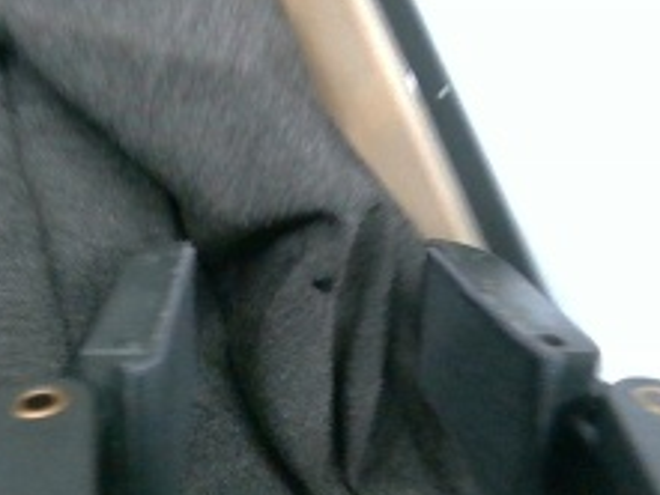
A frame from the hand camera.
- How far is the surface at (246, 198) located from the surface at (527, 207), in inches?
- 5.3 inches
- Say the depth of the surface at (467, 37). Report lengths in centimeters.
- 21.8 centimeters
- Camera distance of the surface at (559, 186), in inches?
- 8.5 inches
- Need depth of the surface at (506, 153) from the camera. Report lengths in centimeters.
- 21.4 centimeters
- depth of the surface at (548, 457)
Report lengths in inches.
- 3.0 inches
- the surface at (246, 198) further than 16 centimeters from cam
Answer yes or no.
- no
